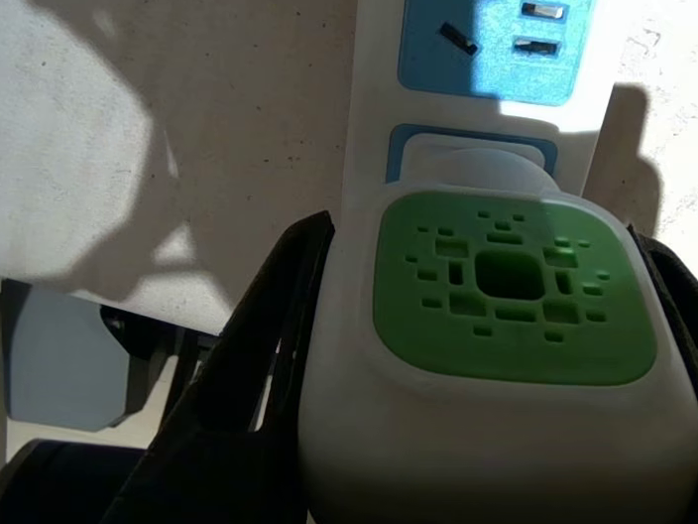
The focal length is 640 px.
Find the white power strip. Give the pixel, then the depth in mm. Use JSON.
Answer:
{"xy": [504, 19], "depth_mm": 111}

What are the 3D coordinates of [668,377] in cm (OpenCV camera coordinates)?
(3.9, 1.4, 7.4)

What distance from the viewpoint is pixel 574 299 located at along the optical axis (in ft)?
0.26

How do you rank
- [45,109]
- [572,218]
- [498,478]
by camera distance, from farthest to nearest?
1. [45,109]
2. [572,218]
3. [498,478]

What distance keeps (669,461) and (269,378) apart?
0.168 ft

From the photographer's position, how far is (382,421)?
7.1 centimetres

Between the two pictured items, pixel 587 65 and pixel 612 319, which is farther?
pixel 587 65

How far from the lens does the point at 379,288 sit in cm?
8.2

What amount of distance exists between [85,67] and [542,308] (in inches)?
5.15

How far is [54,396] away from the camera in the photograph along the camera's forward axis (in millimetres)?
992

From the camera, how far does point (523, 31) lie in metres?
0.11

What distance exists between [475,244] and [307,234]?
0.04 m

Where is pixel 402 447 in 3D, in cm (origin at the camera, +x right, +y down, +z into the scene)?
(0.6, 2.0, 7.0)

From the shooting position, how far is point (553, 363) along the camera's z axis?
0.241ft

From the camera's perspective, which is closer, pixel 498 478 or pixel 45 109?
pixel 498 478

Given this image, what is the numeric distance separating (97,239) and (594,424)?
150mm

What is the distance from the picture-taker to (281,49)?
156mm

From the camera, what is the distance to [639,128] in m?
0.16
